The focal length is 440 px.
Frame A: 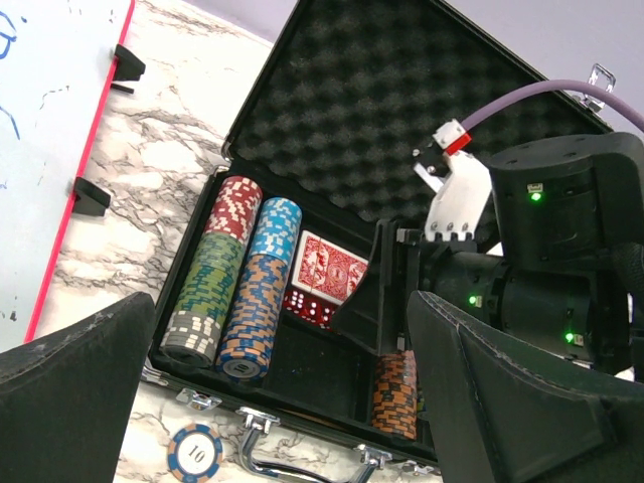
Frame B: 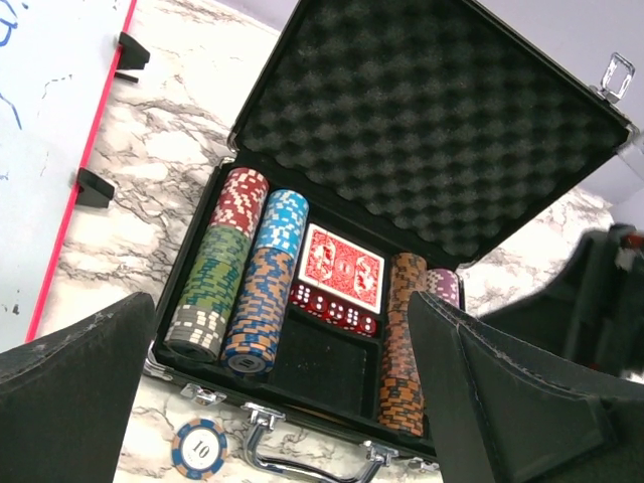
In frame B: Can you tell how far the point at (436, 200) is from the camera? 44.7 cm
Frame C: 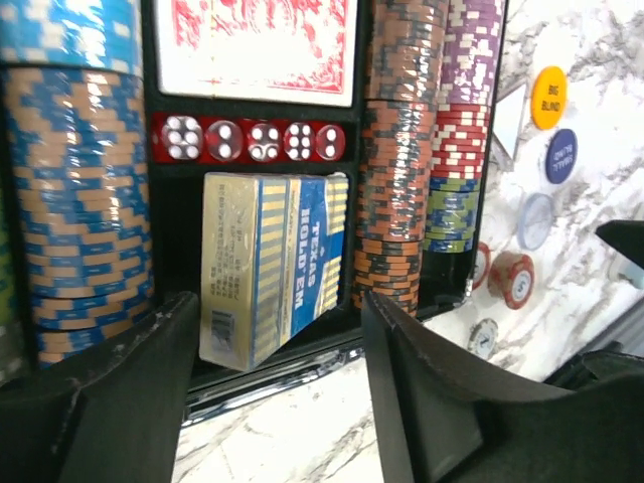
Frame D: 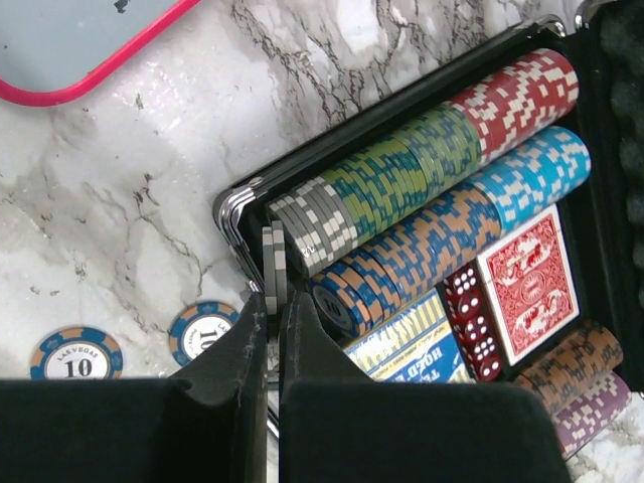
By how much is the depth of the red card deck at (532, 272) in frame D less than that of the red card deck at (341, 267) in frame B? 14.4 cm
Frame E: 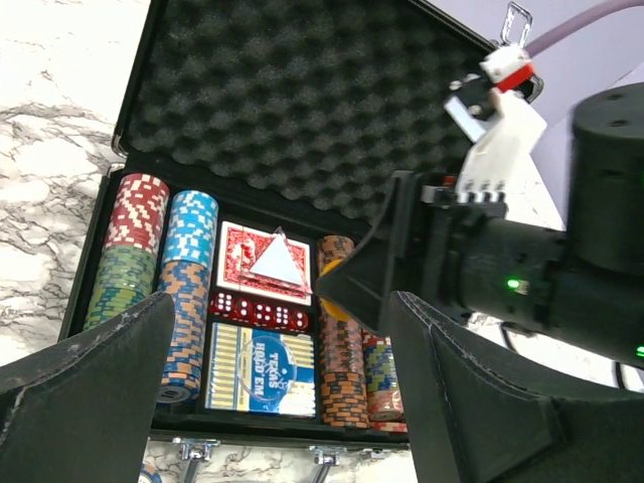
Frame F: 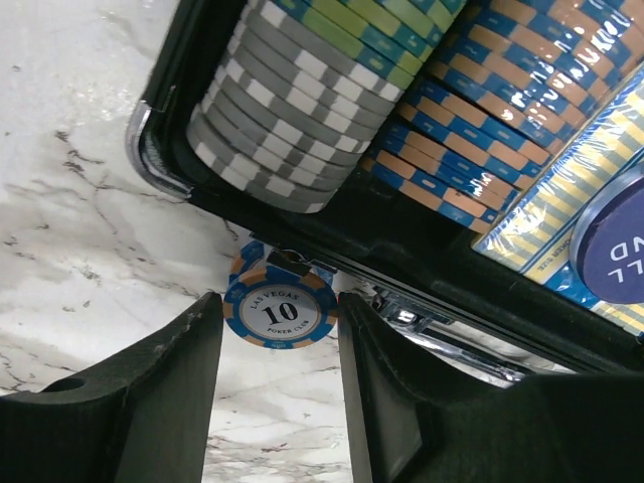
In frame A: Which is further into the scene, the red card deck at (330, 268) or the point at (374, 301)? The red card deck at (330, 268)
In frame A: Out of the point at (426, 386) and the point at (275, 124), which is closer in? The point at (426, 386)
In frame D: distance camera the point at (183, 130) 19.9 cm
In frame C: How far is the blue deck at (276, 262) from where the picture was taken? 15.7 cm
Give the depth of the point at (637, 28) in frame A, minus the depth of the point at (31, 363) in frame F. 42.0 cm
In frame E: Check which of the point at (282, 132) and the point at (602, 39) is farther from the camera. The point at (602, 39)
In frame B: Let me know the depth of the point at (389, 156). 41.4 cm
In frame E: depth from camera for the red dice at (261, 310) 36.4 cm
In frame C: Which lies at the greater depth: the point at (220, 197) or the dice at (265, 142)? The dice at (265, 142)
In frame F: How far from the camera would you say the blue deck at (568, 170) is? 12.5 cm
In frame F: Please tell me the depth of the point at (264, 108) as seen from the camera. 8.7 cm
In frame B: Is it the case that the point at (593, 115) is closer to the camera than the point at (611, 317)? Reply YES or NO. NO
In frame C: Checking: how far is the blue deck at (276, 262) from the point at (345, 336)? 7.5 cm
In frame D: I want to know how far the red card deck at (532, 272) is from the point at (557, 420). 11.3 cm
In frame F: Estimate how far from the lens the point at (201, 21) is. 8.7 cm
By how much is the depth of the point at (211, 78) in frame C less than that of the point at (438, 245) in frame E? 8.2 cm
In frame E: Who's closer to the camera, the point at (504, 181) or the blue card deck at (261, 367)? The point at (504, 181)
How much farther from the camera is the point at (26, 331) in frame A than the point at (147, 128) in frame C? 12.0 cm
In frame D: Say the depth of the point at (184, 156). 20.2 cm
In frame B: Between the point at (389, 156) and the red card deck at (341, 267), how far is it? 11.4 cm
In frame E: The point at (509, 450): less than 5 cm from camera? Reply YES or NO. NO
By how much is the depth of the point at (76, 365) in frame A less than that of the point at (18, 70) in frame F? 2.4 cm
